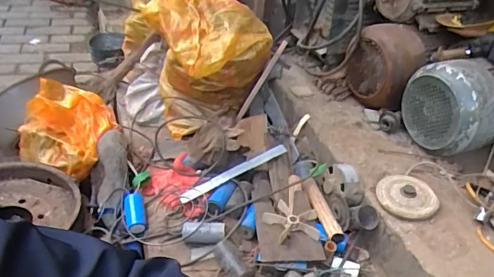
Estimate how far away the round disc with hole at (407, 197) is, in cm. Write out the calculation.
Opposite edges: (375, 189), (439, 205)
Actual size: about 16.3 cm
Size in pixels = sqrt((439 - 375)^2 + (205 - 189)^2) = 66 px
Focal length: about 440 px
Depth = focal length * actual size / size in pixels = 440 * 16.3 / 66 = 108.7 cm
